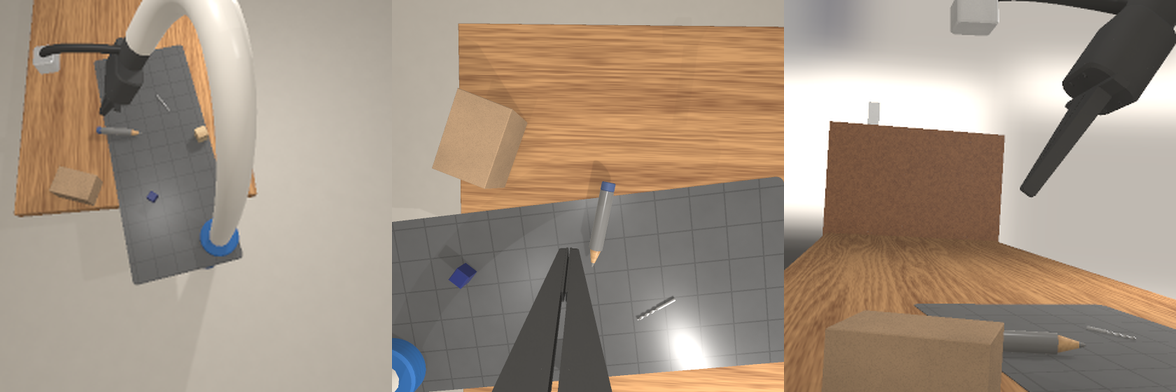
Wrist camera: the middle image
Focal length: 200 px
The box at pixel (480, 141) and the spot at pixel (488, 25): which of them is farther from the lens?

The spot at pixel (488, 25).

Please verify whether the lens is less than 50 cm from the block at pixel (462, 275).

Yep.

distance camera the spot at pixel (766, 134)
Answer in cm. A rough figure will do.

Approximately 26 cm.

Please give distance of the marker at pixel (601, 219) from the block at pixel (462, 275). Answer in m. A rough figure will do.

Approximately 0.20 m.

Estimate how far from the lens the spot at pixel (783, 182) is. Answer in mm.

Approximately 258 mm.

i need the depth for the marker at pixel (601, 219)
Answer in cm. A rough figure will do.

Approximately 25 cm.

